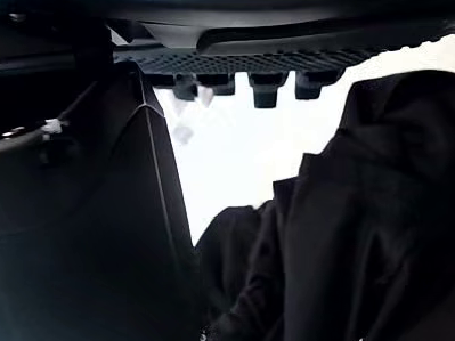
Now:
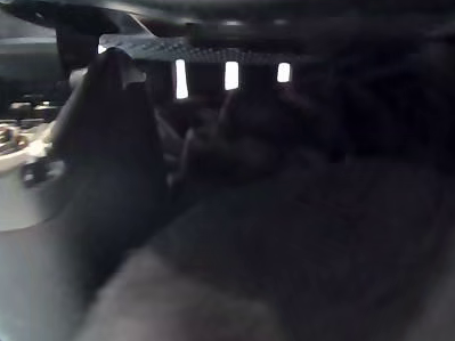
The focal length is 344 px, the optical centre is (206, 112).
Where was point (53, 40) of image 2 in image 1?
moved
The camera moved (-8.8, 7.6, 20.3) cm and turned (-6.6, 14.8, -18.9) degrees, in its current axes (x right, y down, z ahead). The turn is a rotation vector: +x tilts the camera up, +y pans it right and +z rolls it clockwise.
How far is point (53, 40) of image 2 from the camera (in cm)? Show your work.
Same point in image 1: it moved, so can't triangulate
Depth by eye ≈ 6.8 cm
